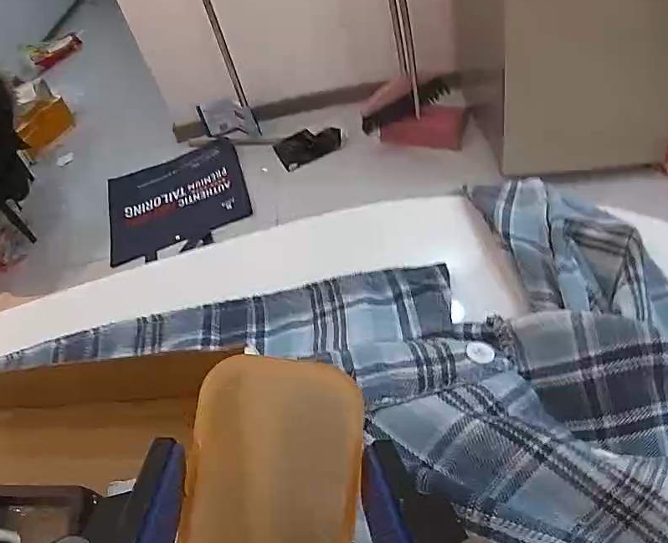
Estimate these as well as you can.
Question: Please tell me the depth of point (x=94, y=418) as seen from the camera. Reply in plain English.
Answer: Its depth is about 23 cm.

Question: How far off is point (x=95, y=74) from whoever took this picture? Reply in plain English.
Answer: It's 226 cm away.

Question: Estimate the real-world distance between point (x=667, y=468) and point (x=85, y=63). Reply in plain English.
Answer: About 293 cm apart.

